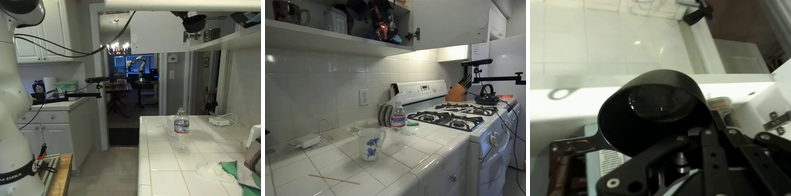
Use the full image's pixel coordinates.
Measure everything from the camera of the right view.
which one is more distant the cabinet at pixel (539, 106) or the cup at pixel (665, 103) The cabinet
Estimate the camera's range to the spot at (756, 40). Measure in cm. 264.1 cm
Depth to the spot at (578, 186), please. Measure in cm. 38.3 cm
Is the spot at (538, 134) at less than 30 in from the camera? Yes
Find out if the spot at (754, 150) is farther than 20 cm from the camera No
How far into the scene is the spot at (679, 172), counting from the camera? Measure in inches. 4.8 in
